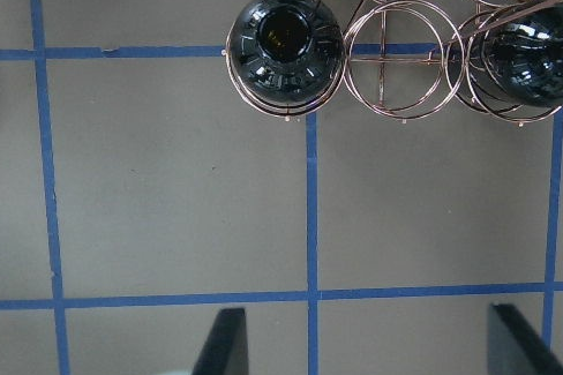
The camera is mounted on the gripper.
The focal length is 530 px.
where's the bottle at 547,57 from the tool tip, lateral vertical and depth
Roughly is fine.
12 cm to the right, then 9 cm up, then 17 cm forward

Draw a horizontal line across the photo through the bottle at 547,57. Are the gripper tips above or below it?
below

